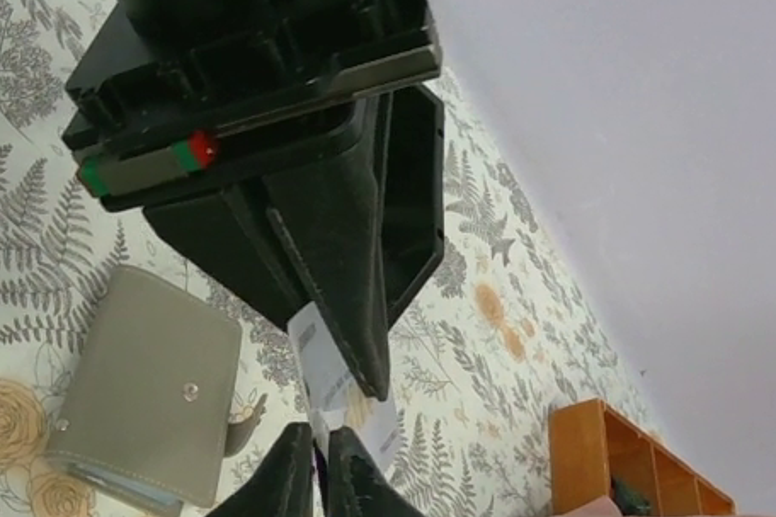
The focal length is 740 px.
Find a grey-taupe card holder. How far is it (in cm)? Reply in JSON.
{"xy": [138, 434], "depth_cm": 32.9}
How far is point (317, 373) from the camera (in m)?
0.179
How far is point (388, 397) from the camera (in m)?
0.215
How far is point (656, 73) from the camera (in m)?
0.669
